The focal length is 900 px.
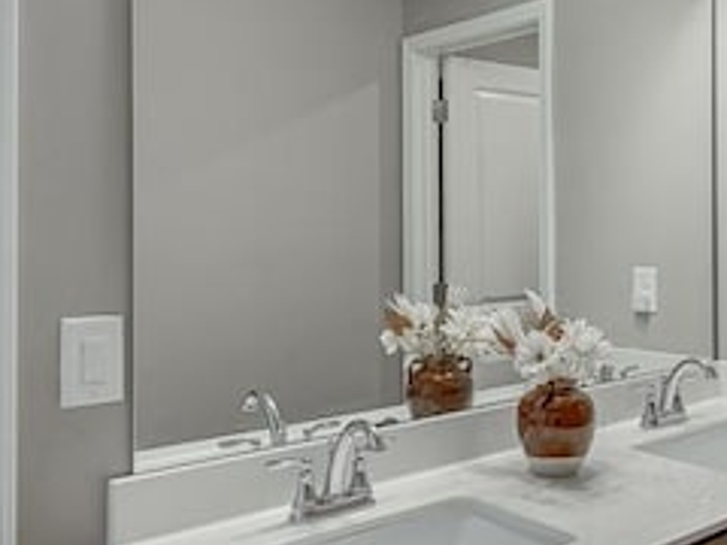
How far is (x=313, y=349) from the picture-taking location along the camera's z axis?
1.74 meters

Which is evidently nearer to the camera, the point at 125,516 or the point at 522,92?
the point at 125,516

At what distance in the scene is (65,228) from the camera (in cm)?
142

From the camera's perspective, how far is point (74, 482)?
4.76 feet

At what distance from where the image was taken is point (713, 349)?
238 centimetres

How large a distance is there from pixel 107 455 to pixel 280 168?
561 mm

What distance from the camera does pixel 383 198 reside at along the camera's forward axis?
183 cm

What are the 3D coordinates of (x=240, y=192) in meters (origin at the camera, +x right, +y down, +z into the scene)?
(-0.20, -0.15, 1.64)

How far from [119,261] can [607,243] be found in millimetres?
1254

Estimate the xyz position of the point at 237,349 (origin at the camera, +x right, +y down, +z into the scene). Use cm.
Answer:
(-20, 13, 164)

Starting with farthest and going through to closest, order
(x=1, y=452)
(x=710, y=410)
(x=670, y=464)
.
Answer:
(x=710, y=410)
(x=670, y=464)
(x=1, y=452)

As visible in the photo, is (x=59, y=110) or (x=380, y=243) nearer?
(x=59, y=110)

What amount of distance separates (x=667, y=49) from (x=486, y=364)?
103 centimetres

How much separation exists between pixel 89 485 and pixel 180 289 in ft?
1.06

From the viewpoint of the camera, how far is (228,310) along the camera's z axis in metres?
1.63

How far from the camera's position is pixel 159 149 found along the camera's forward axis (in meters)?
1.51

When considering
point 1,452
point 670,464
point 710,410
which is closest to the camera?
point 1,452

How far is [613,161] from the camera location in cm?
224

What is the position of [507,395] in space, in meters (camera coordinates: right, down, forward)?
(0.33, 0.27, 1.99)

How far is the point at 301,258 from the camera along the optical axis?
1.73 meters

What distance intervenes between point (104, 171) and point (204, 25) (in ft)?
1.02

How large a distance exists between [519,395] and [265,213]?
0.72 m
